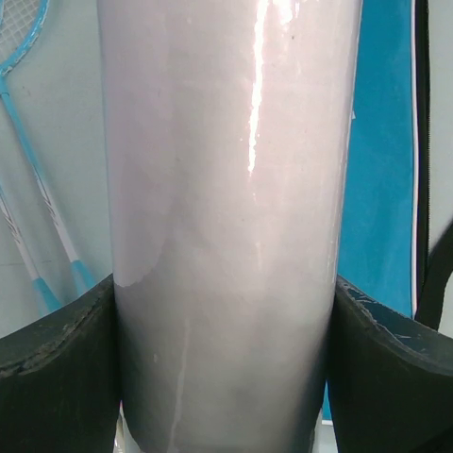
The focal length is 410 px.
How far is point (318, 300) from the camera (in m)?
0.101
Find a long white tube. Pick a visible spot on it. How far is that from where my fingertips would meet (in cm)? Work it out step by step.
Where the fingertips would meet: at (226, 276), depth ≈ 14.9 cm
Long white tube: at (229, 71), depth ≈ 7.8 cm
Forward = object depth - fingertip depth = 7.8 - 14.9 = -7.1 cm
Right of the fingertips ≈ 0.1 cm
Down from the fingertips ≈ -4.8 cm
Distance = sqrt(forward^2 + right^2 + down^2) = sqrt((-7.1)^2 + 0.1^2 + (-4.8)^2) = 8.6 cm
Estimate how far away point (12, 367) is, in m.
0.064
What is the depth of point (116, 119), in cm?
9.1
